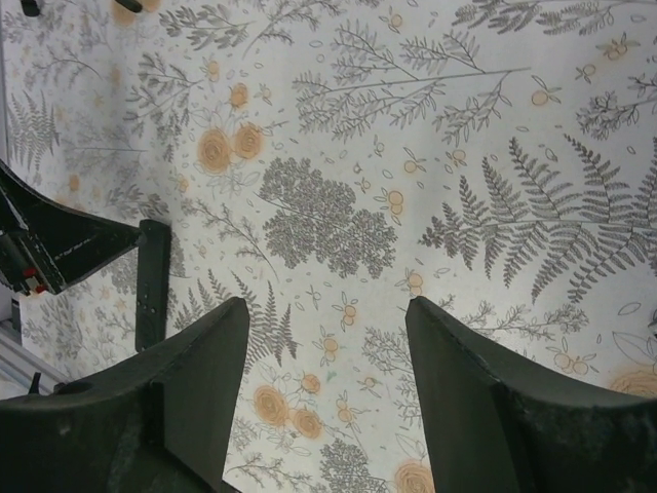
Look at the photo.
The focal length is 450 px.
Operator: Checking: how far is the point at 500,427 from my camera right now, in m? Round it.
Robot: 0.07 m
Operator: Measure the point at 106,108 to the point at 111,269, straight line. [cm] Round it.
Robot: 18 cm
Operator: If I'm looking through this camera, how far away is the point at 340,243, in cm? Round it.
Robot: 34 cm
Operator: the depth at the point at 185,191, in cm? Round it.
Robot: 43 cm
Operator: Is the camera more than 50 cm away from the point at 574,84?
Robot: no
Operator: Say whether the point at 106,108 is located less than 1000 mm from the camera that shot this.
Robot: yes
